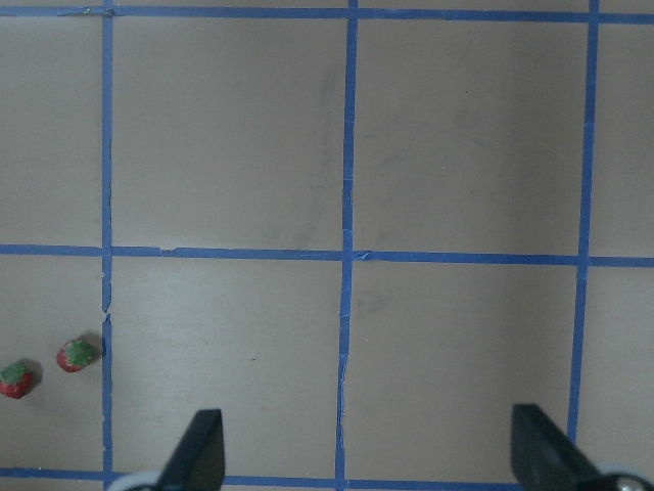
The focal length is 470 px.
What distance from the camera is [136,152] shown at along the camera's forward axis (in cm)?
47.2

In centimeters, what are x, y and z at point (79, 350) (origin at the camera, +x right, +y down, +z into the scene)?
(-24.3, 10.0, 46.1)

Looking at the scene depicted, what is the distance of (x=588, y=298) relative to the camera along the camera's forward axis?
0.48m

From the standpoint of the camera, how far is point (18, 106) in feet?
1.54

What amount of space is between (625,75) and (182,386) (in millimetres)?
540

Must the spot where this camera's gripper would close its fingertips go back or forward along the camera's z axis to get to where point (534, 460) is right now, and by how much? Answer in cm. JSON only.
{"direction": "back", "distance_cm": 3.2}

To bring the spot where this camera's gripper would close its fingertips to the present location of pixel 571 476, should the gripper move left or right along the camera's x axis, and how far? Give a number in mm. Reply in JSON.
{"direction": "right", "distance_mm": 44}

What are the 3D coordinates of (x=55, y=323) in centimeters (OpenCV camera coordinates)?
(-28.0, 7.8, 48.5)

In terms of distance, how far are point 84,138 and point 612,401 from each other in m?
0.60

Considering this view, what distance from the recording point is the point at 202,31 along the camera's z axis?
0.46 m

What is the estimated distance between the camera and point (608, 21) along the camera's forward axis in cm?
45.7

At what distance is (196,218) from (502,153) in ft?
1.02

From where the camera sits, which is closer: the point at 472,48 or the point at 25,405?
the point at 472,48

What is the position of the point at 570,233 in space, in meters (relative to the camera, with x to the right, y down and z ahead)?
(0.241, -0.013, 0.472)

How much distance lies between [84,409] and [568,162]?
552 millimetres

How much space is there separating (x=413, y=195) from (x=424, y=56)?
135mm

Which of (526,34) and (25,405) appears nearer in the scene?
(526,34)

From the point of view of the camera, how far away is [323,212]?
47.4cm

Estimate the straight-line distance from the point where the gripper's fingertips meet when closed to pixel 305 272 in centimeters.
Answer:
32.2

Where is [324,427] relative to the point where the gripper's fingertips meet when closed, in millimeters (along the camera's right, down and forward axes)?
(-16, 128, 329)

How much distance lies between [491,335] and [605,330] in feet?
0.38

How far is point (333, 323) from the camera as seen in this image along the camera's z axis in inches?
18.98

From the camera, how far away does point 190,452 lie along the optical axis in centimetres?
11.9

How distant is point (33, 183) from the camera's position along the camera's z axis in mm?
475
